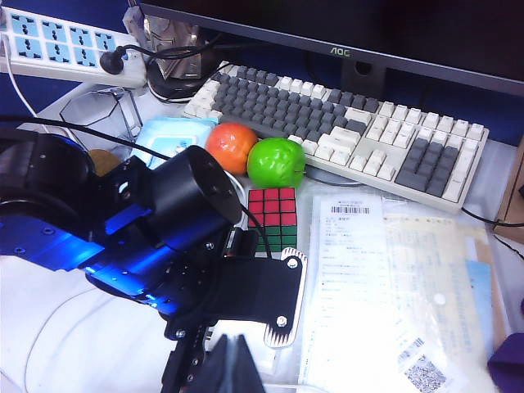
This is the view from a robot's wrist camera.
Question: whats the distance gripper tips -> the orange @ (232, 145)
1) 78.1 cm 2) 23.2 cm 3) 42.6 cm
Answer: 3) 42.6 cm

